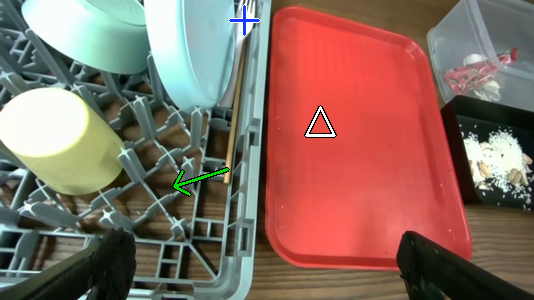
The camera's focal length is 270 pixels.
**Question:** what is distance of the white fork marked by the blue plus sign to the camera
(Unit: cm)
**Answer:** 35.1 cm.

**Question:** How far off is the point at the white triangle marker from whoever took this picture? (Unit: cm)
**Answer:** I'd estimate 40.0 cm.

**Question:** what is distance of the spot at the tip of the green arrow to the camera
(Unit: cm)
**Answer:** Somewhere near 31.2 cm.

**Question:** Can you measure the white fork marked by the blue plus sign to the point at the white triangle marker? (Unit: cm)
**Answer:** Straight line: 17.3 cm.

